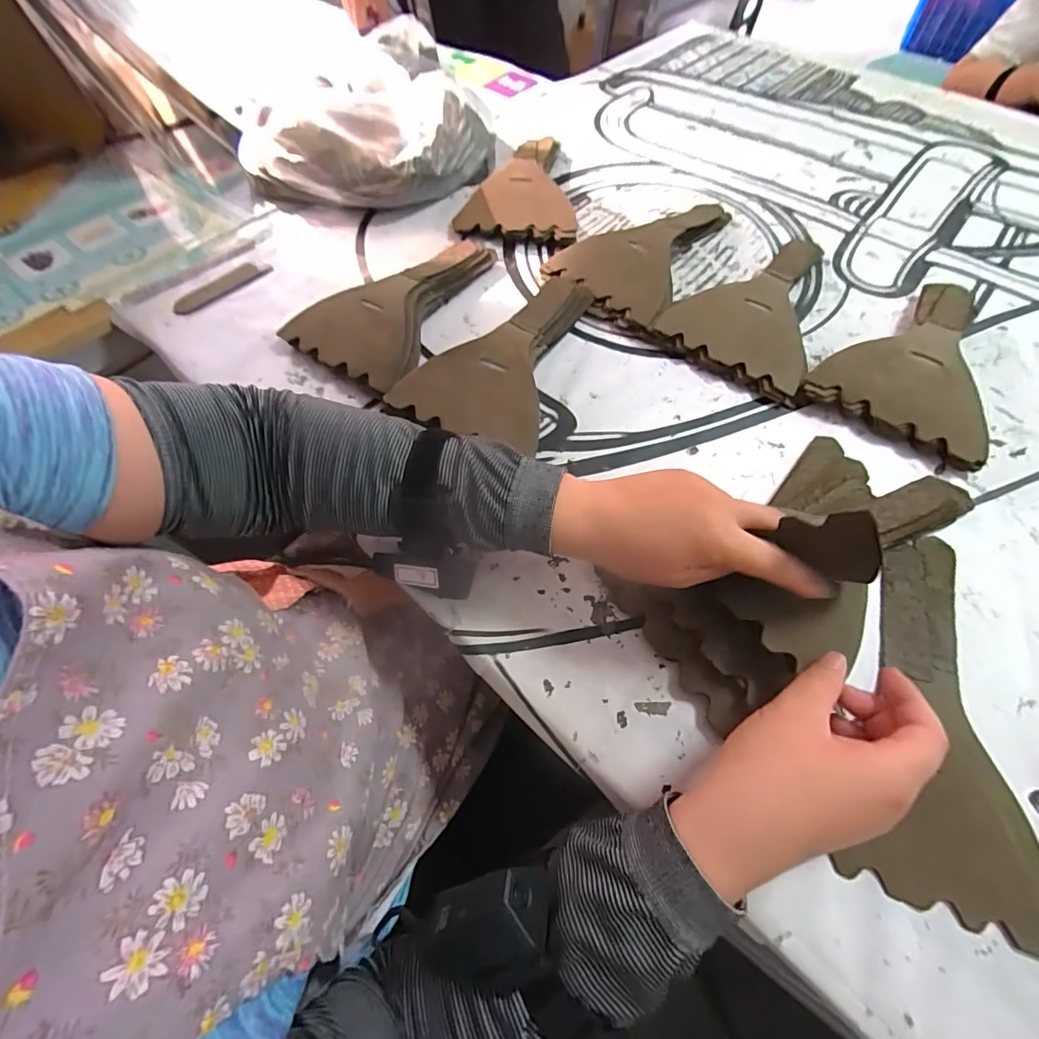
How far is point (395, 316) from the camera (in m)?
0.484
